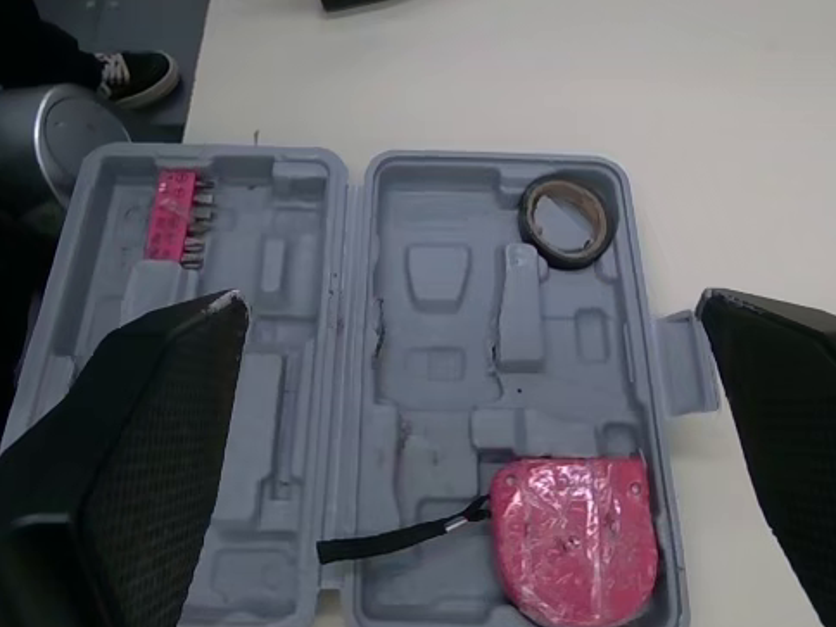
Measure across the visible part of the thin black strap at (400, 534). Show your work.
Physical size ≈ 6.2 cm
Opposite edges: (320, 557), (488, 509)
Size in pixels = √((488 − 320)² + (557 − 509)²) = 175 px
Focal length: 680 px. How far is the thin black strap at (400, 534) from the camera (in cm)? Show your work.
Distance = focal length × physical size ÷ size in pixels = 680 × 6.2 ÷ 175 = 24.1 cm
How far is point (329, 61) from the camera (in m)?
0.359
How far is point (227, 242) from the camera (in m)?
0.298
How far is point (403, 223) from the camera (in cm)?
30.7
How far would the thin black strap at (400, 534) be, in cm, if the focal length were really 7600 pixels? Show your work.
Distance = focal length × physical size ÷ size in pixels = 7600 × 6.2 ÷ 175 = 269.3 cm
